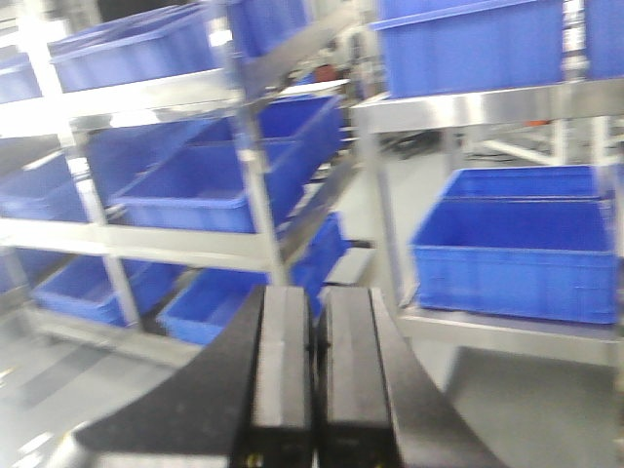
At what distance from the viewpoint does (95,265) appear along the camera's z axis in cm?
202.6

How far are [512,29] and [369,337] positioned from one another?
0.912 meters

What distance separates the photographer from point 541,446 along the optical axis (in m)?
1.198

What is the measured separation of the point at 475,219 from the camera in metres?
1.370

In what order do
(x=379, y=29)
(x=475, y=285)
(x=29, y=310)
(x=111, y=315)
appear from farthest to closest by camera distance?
(x=29, y=310)
(x=111, y=315)
(x=475, y=285)
(x=379, y=29)

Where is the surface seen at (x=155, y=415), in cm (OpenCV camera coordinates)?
(-2.0, 2.8, 6.7)

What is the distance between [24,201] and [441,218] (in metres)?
1.423

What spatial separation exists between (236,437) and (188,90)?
1184 mm

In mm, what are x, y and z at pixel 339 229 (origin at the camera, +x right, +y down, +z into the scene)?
(141, 67, 1802)

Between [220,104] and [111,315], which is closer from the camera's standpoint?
[220,104]

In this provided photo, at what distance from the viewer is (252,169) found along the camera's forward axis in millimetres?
1158

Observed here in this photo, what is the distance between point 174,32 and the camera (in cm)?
116.0

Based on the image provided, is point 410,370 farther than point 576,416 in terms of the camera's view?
No

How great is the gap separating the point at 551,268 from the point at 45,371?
1794mm

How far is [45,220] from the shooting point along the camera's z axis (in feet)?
5.667

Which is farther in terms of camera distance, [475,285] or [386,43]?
[475,285]

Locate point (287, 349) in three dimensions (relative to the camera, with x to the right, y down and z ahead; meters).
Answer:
(-0.003, 0.026, 0.091)

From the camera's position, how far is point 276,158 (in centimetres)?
144.2

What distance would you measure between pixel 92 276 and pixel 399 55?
5.262 ft

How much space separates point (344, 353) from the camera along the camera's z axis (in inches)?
3.55

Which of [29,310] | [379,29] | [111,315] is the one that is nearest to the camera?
[379,29]

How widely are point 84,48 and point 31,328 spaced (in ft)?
4.907

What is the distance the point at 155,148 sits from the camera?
78.33 inches
